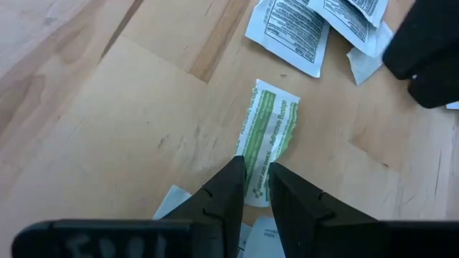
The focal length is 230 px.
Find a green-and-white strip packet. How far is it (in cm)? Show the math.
Pixel: (272, 125)
Endpoints: (245, 203), (279, 89)
Apparent size = sqrt((279 - 245)^2 + (203 - 89)^2) = 119 px
Physical size ≈ 5.7 cm
Depth = focal length * physical size / apparent size = 230 * 5.7 / 119 = 11.0 cm
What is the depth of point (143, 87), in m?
0.10
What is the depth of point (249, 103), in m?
0.11
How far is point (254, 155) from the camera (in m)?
0.11
